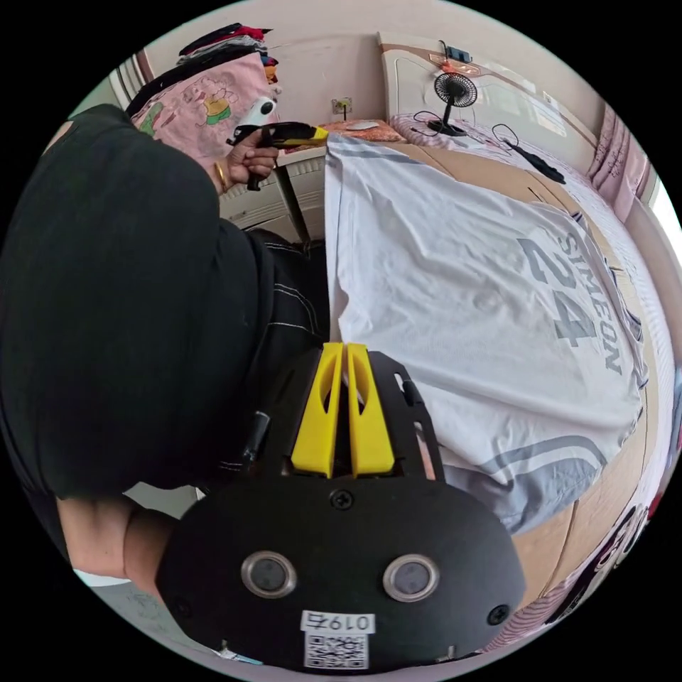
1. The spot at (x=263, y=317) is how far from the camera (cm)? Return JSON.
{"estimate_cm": 18.4}
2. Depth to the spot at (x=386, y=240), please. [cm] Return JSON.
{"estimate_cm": 22.1}
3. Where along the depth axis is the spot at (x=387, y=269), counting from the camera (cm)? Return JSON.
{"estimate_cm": 21.0}
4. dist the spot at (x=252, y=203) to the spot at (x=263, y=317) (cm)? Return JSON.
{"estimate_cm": 94.0}
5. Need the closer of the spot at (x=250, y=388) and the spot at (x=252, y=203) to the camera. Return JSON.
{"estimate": "spot at (x=250, y=388)"}
